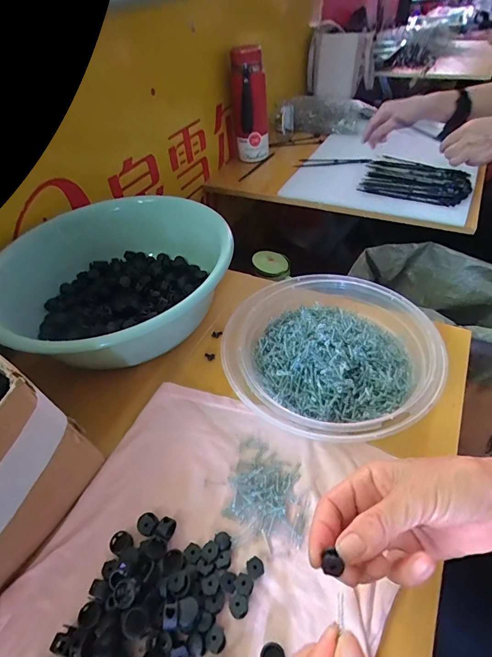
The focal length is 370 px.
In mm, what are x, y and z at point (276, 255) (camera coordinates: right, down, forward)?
(68, -160, 805)

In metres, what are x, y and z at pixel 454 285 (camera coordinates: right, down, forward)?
(0.417, -0.086, 0.732)

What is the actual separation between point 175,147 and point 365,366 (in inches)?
24.20

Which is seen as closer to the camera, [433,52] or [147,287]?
[147,287]

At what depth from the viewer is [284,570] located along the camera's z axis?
283mm

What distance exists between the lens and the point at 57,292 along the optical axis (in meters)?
0.519

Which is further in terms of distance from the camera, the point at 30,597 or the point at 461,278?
the point at 461,278

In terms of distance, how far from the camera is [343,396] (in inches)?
14.11

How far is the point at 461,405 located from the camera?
0.375 m

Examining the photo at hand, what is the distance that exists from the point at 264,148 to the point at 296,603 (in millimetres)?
923

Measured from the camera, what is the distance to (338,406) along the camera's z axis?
358mm

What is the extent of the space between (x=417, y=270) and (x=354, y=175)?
0.830 ft

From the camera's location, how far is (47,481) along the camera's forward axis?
285 millimetres

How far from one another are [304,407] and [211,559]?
15.4 cm

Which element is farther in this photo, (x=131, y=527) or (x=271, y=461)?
(x=271, y=461)

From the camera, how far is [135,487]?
338 mm

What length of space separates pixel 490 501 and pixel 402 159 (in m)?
0.803

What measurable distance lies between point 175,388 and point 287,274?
451 mm

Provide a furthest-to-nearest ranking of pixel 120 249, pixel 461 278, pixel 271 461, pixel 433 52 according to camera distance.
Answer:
pixel 433 52
pixel 461 278
pixel 120 249
pixel 271 461

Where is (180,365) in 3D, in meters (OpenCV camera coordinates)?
(-0.080, 0.045, 0.447)

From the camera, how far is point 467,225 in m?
0.679

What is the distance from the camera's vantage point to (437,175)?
734 millimetres

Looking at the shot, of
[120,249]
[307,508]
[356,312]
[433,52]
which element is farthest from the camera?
[433,52]
